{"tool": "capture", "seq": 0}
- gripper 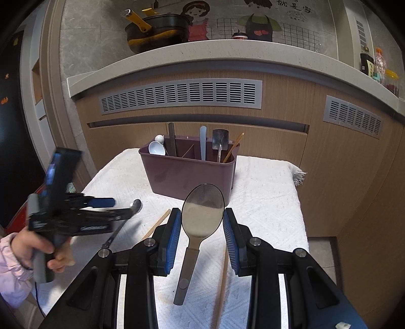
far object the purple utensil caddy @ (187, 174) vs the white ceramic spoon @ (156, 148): The white ceramic spoon
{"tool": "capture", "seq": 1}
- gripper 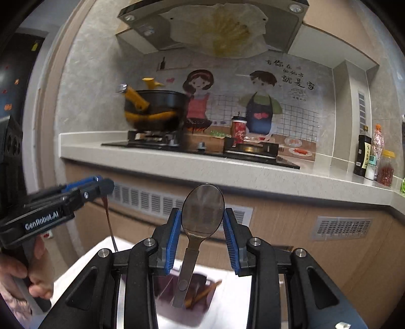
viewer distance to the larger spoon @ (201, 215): 12 cm
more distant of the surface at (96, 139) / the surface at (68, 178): The surface at (96, 139)
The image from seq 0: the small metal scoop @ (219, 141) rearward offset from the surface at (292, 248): 9 cm
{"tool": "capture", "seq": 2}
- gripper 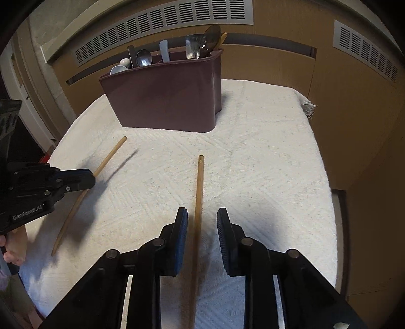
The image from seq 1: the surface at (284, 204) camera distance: 34 cm
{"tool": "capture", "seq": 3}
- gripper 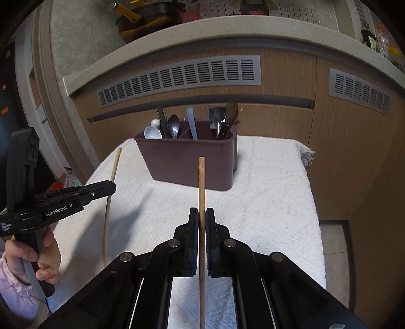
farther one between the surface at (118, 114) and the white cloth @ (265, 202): The surface at (118, 114)
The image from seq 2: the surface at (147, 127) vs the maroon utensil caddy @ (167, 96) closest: The maroon utensil caddy @ (167, 96)
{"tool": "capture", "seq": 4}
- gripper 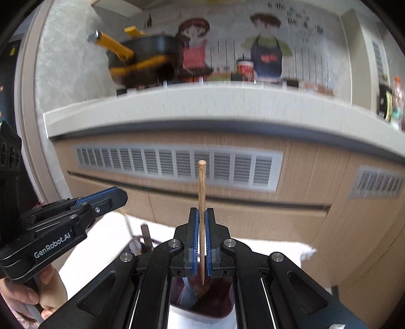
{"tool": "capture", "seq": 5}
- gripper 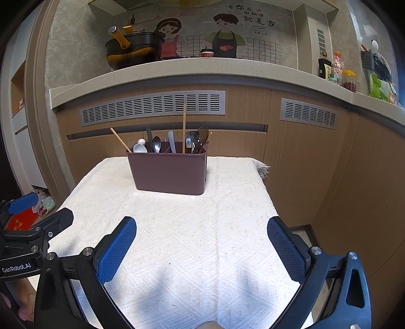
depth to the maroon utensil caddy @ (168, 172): 34 cm
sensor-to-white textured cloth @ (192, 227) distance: 28 cm
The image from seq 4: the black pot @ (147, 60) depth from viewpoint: 38 cm
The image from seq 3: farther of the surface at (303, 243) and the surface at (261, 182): The surface at (261, 182)
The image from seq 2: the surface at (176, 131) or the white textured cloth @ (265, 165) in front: The white textured cloth @ (265, 165)
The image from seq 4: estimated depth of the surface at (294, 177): 25 cm
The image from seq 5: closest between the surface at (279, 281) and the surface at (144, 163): The surface at (279, 281)
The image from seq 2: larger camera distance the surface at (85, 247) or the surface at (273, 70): The surface at (273, 70)
